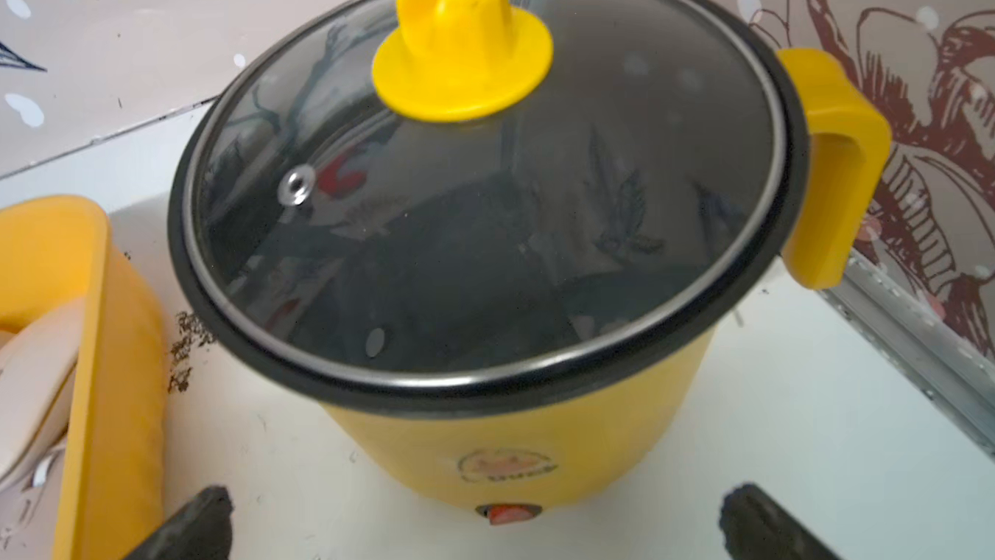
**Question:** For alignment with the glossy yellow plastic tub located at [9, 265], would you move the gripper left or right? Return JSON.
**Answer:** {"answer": "left"}

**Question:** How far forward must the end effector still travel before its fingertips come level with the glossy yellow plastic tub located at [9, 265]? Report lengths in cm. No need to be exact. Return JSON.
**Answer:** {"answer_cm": 15}

